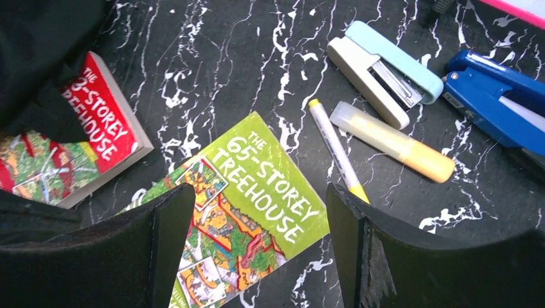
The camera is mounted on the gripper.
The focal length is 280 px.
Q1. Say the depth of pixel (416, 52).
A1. 27.0 cm

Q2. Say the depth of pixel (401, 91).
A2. 24.7 cm

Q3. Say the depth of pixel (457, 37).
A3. 26.6 cm

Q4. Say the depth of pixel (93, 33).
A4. 29.7 cm

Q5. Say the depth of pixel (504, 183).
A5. 25.1 cm

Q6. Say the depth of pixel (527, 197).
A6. 24.8 cm

